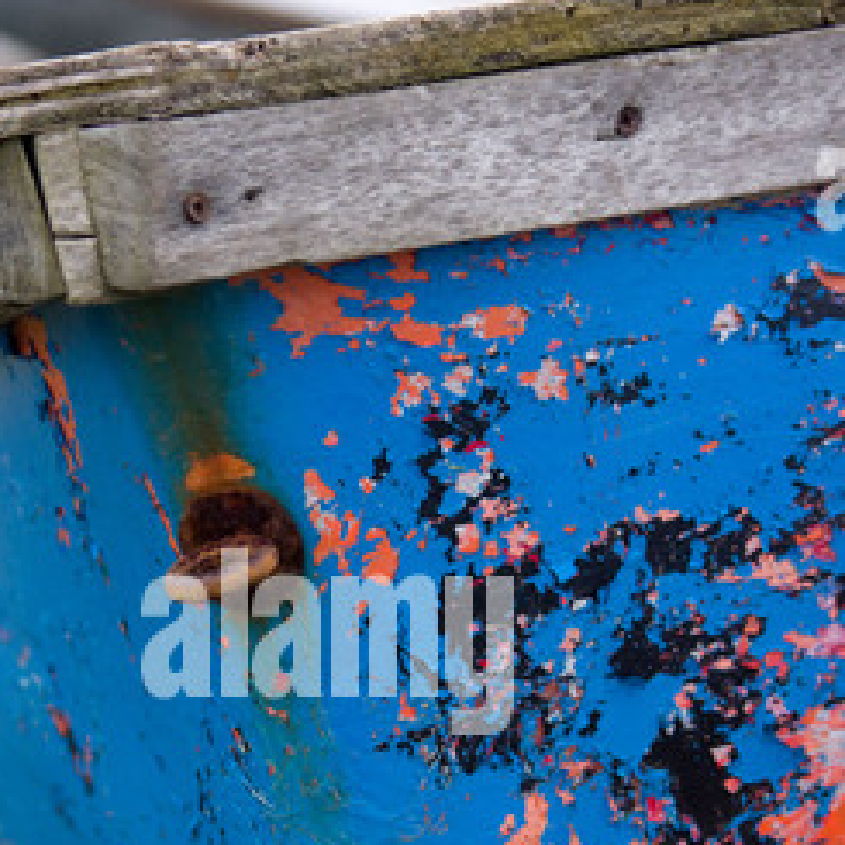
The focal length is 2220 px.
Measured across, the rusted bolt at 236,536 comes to 0.048 metres.
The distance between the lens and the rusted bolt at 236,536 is 0.806 metres.
